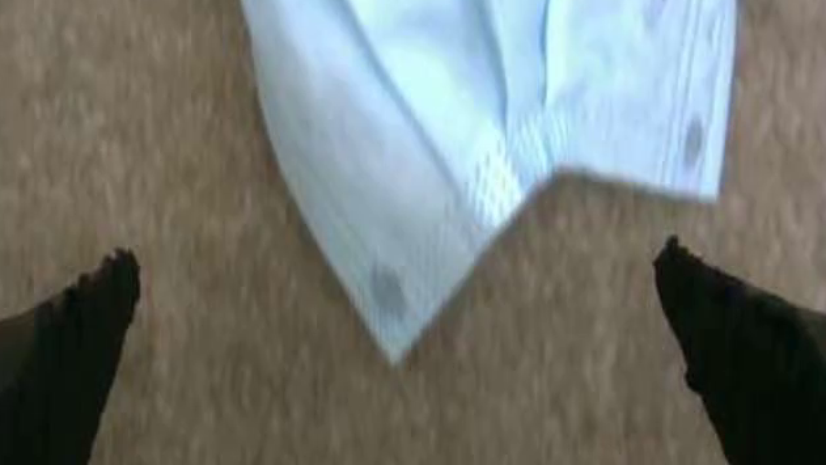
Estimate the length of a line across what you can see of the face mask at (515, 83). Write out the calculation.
Real span ≈ 9.4 cm
Endpoints: (257, 83), (732, 83)
Span in the image = 732 - 257 = 475 px
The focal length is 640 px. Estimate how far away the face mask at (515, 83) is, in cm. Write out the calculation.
Distance from the camera = focal length * real span / span in the image = 640 * 9.4 / 475 = 12.7 cm
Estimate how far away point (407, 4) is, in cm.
11.6
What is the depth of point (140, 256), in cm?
13.4
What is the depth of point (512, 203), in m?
0.114
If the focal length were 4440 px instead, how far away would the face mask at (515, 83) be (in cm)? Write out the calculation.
Distance from the camera = focal length * real span / span in the image = 4440 * 9.4 / 475 = 87.9 cm
